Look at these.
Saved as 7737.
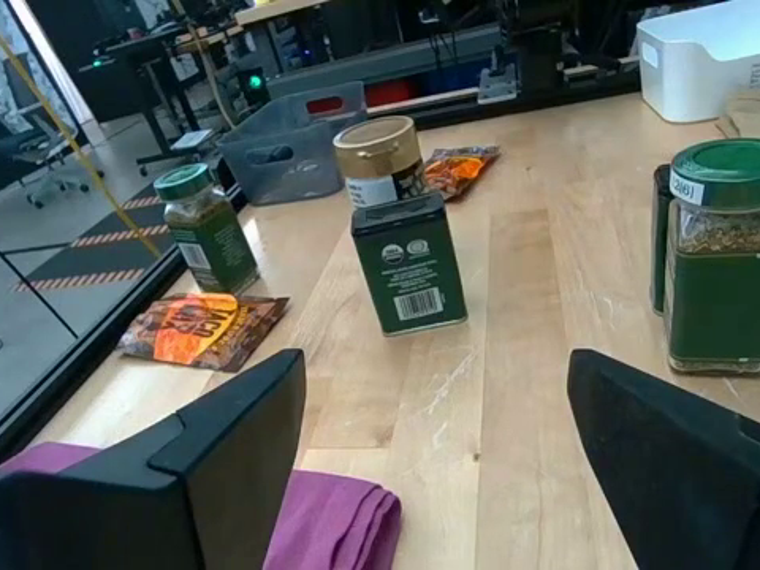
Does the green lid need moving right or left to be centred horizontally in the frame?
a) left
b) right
a

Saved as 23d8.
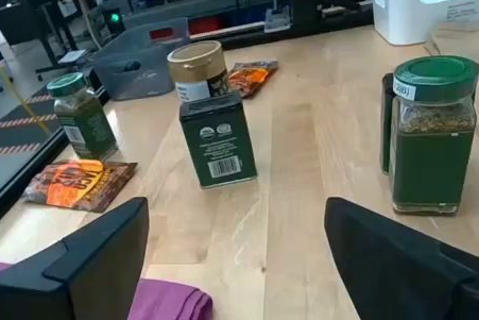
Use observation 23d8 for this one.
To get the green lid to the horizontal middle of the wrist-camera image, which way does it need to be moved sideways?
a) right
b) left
b

